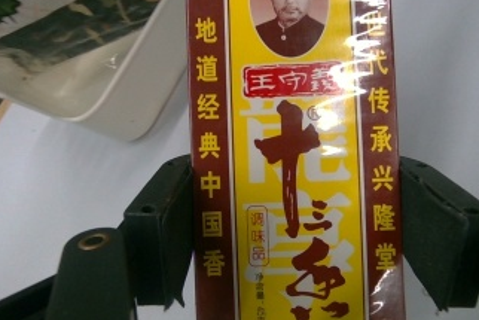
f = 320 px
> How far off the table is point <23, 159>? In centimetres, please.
around 0.0 centimeters
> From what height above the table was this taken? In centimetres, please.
around 16.4 centimeters
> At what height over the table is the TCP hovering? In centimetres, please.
around 6.1 centimeters
